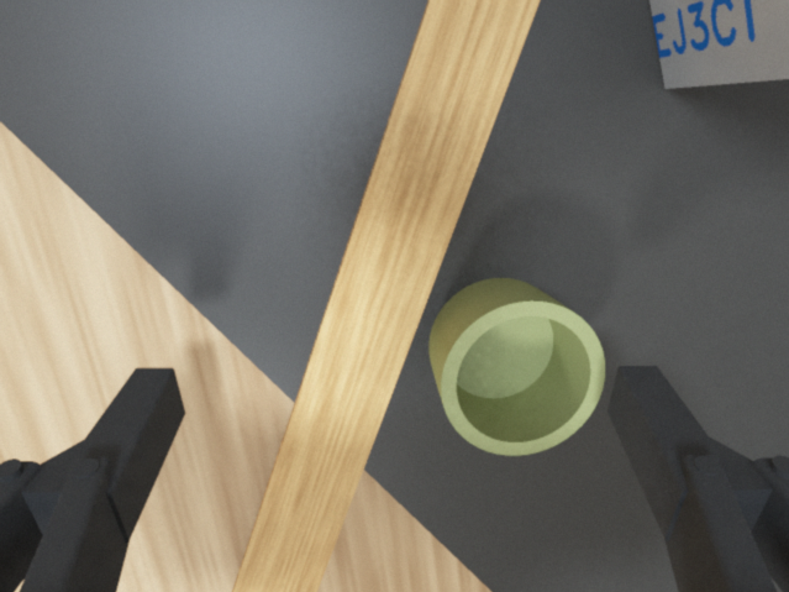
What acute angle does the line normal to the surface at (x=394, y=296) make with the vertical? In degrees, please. roughly 0 degrees
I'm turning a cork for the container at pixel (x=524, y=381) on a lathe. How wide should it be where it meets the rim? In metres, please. roughly 0.038 m
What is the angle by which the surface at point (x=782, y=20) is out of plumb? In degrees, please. roughly 0 degrees
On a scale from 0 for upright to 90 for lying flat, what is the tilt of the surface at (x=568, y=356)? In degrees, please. roughly 3 degrees
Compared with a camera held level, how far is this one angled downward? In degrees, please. roughly 72 degrees
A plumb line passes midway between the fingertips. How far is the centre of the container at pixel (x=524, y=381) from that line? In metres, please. roughly 0.036 m
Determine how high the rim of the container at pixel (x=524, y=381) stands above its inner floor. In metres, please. roughly 0.025 m
